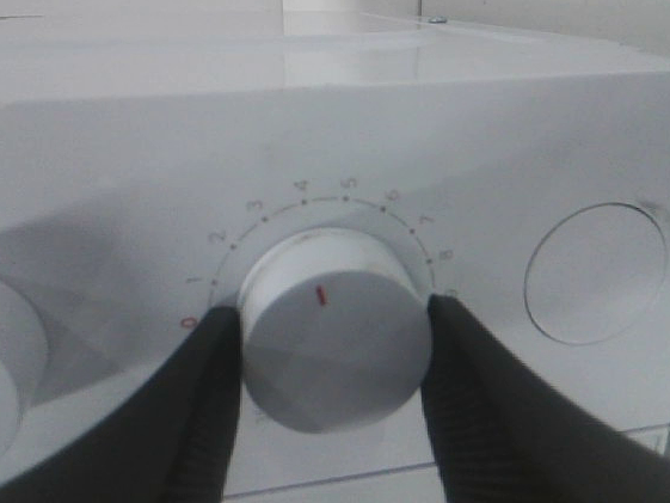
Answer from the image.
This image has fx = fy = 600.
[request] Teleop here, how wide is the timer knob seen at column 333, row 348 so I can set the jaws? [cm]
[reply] 3.3 cm
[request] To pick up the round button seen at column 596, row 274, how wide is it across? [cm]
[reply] 3.5 cm
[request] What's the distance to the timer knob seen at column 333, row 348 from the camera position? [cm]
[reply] 10.7 cm
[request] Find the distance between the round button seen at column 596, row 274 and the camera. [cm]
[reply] 13.3 cm
